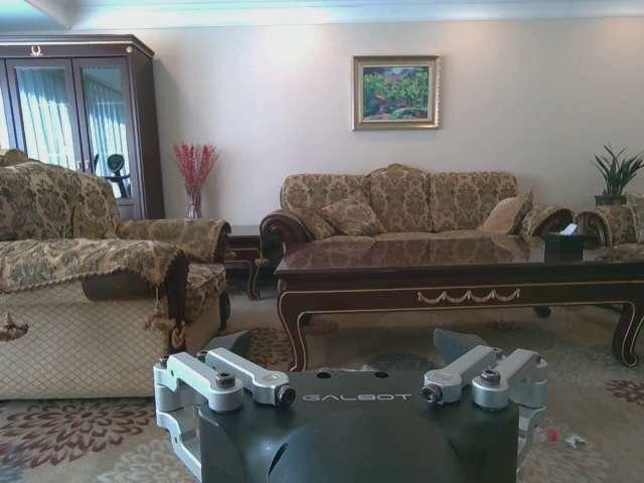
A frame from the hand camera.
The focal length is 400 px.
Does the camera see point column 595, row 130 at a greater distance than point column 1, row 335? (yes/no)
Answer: Yes
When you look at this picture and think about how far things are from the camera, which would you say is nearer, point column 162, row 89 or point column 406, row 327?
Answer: point column 406, row 327
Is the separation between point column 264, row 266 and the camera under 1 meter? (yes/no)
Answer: No
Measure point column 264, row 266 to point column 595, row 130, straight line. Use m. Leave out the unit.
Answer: 3.29
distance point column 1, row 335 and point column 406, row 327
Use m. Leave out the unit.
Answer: 1.91
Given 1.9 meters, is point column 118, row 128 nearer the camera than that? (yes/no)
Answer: No
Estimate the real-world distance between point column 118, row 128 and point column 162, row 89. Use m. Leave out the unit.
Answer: 0.59
